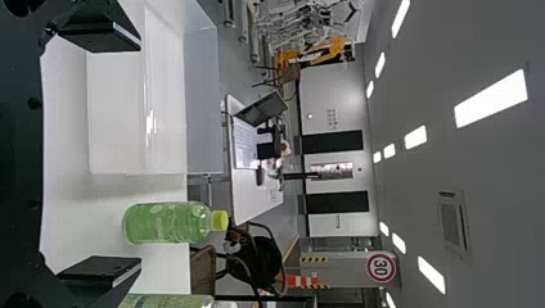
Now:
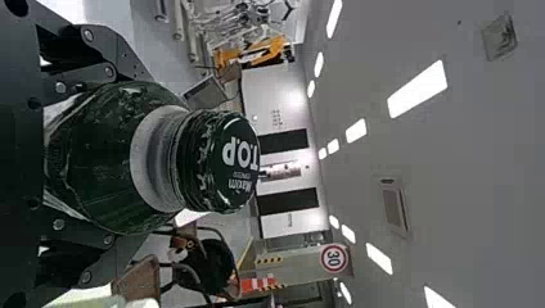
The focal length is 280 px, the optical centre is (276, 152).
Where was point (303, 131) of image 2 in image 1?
[359, 132]
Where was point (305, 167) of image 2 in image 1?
[357, 169]
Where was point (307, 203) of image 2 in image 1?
[357, 206]
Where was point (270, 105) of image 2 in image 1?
[326, 104]
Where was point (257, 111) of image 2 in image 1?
[313, 109]
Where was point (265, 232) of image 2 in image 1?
[311, 231]
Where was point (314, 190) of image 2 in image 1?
[365, 194]
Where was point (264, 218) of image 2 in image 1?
[311, 217]
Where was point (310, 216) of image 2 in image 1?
[359, 219]
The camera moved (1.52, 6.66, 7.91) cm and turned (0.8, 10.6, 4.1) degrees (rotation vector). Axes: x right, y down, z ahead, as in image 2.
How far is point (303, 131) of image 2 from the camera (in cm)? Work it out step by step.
Same point in image 1: (359, 132)
Lens distortion: small
Without the rotation = (359, 132) rotated by (-0.8, -10.6, -4.1) degrees = (304, 133)
Parallax in y = 133 - 131 = 2 px, too small to triangulate
Depth by eye ≈ 802.2 cm
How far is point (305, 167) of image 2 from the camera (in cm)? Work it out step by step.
Same point in image 1: (357, 169)
Lens distortion: small
Without the rotation = (357, 169) rotated by (-0.8, -10.6, -4.1) degrees = (304, 168)
Parallax in x = 304 - 305 = -1 px, too small to triangulate
Depth by eye ≈ 802.4 cm
